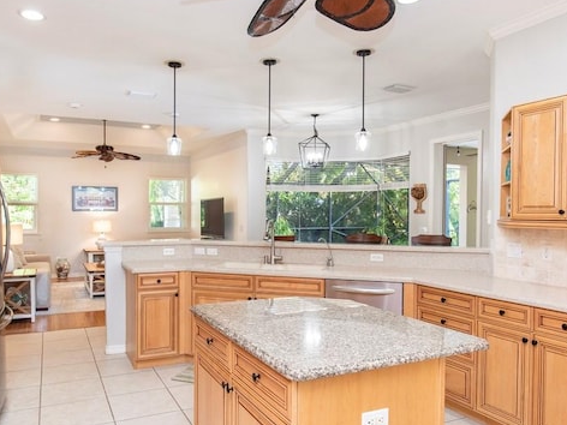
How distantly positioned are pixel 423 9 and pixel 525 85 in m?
0.90

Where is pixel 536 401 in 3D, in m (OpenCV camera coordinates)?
(1.41, 1.06, 2.52)

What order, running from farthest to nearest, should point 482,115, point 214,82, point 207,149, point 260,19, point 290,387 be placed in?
point 207,149
point 482,115
point 214,82
point 260,19
point 290,387

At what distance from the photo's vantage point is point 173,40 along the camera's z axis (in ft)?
11.5

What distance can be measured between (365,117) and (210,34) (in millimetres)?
3481

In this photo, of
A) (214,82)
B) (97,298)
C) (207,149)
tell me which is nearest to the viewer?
(214,82)

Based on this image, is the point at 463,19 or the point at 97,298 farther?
the point at 97,298

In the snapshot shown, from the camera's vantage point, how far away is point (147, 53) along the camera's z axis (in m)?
3.77

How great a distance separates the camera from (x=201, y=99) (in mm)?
5325

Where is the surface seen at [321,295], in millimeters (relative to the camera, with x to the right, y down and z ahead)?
(307, 689, 3631)

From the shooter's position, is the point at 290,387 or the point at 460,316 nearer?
the point at 290,387

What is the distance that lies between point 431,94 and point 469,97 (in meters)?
0.50

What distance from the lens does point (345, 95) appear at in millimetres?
5289

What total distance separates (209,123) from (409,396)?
5736 millimetres

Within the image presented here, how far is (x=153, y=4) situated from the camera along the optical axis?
9.52 feet

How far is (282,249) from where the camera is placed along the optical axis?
4.42 metres

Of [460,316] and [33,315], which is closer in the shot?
[460,316]

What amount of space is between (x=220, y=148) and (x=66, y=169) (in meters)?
3.50

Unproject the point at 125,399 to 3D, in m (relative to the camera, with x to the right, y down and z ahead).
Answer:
(-1.18, 1.39, 3.18)

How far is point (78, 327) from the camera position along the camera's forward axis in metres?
5.17

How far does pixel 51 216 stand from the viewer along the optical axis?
8.97m

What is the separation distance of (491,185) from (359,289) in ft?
4.25

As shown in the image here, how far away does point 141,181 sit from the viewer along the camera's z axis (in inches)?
389
